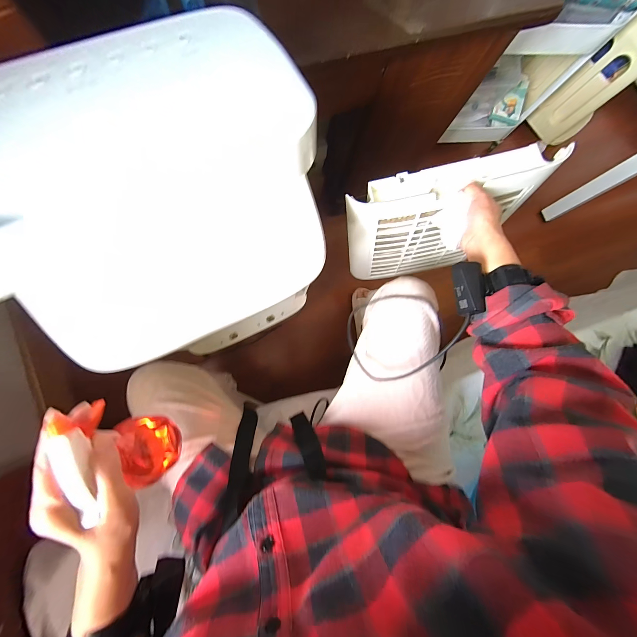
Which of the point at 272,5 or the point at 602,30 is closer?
the point at 272,5

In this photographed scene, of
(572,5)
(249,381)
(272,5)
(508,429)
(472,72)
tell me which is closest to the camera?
(508,429)

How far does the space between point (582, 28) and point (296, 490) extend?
49.11 inches

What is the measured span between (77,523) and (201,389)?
32.6 centimetres

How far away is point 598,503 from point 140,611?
404 mm

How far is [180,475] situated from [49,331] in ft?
0.909

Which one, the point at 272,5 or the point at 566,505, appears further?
the point at 272,5

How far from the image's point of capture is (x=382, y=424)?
434mm

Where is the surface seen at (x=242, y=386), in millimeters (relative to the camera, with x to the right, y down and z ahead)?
(-314, 285, 1130)

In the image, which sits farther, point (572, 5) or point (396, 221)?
point (572, 5)

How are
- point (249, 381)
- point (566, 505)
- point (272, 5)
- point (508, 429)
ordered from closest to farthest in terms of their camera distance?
1. point (566, 505)
2. point (508, 429)
3. point (272, 5)
4. point (249, 381)

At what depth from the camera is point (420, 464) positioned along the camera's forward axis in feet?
1.314

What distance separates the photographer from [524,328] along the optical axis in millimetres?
310

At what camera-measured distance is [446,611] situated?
0.483ft

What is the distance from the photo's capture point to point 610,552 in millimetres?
139

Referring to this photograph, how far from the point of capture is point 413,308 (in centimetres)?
48.7

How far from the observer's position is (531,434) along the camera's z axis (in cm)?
22.5

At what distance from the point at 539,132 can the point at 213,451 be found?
1618 mm

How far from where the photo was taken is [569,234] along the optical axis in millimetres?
1146

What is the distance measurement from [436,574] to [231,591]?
203mm

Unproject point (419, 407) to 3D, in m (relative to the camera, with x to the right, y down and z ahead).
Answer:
(0.159, 0.141, 0.430)

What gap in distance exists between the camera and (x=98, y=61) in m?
0.259

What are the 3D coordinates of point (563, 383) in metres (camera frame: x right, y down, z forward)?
(0.229, 0.061, 0.254)
